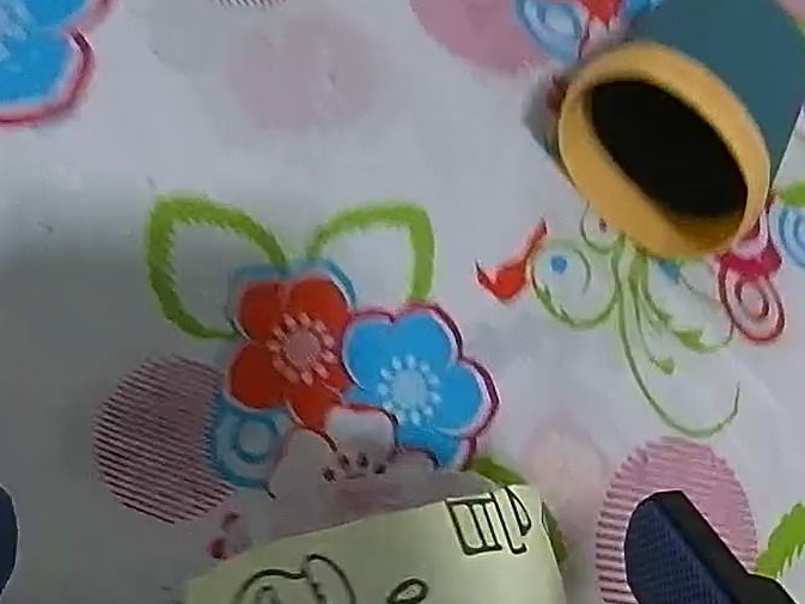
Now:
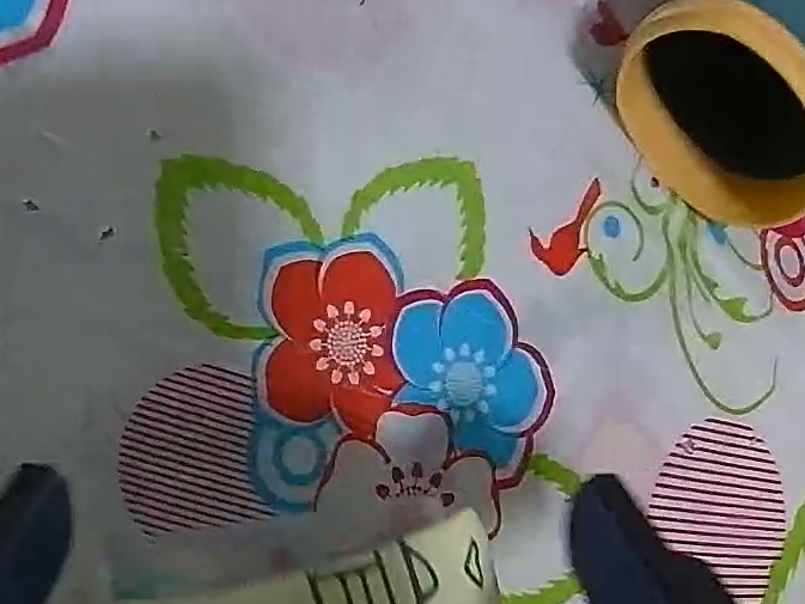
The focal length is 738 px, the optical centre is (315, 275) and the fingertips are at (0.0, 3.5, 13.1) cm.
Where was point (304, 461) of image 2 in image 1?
[258, 443]
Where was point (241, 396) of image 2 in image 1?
[207, 386]
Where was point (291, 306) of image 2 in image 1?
[255, 317]
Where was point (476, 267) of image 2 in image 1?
[424, 292]
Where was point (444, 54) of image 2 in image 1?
[405, 121]
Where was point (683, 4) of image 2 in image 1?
[609, 56]
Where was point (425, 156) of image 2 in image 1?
[381, 202]
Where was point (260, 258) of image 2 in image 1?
[231, 279]
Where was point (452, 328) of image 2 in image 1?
[400, 342]
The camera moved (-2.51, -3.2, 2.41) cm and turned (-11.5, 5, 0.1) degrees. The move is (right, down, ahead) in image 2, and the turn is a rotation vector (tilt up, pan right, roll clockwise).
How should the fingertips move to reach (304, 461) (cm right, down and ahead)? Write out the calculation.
Match in image 1: (258, 443)
Lens distortion: small
Without the rotation = (258, 443) rotated by (11.5, -5, -0.1) degrees = (195, 293)
Disparity in y = 293 - 461 = -168 px
Pixels from centre = 293 - 275 = 18 px
Depth = (focal length × move down - pixels from centre × move ahead) / disparity = (738 × (-3.2) - 18 × 2.41) / (-168) = (-2361.6 - 43.38) / (-168) = -2404.98 / (-168) = 14.3 cm
Right of the camera = (x - centre x) × depth / focal length = (304 - 315) × 14.3 / 738 = -0.2 cm
Down from the camera = (y - centre y) × depth / focal length = (461 - 275) × 14.3 / 738 = 3.6 cm
Offset = (right, down, depth) - fingertips = (-0.2, 3.6, 14.3) - (0.0, 3.5, 13.1) = (-0.2, 0.1, 1.2) cm
Would closing now pinch that exact spot? maybe
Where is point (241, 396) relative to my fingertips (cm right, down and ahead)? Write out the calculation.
Match in image 1: (207, 386)
Lens distortion: small
Without the rotation = (207, 386) rotated by (11.5, -5, -0.1) degrees = (141, 238)
Disparity in y = 238 - 396 = -158 px
Pixels from centre = 238 - 275 = -37 px
Depth = (focal length × move down - pixels from centre × move ahead) / disparity = (738 × (-3.2) - (-37) × 2.41) / (-158) = (-2361.6 - (-89.17)) / (-158) = -2272.43 / (-158) = 14.4 cm
Right of the camera = (x - centre x) × depth / focal length = (241 - 315) × 14.4 / 738 = -1.4 cm
Down from the camera = (y - centre y) × depth / focal length = (396 - 275) × 14.4 / 738 = 2.4 cm
Offset = (right, down, depth) - fingertips = (-1.4, 2.4, 14.4) - (0.0, 3.5, 13.1) = (-1.4, -1.1, 1.3) cm
Would closing now pinch that exact spot? no
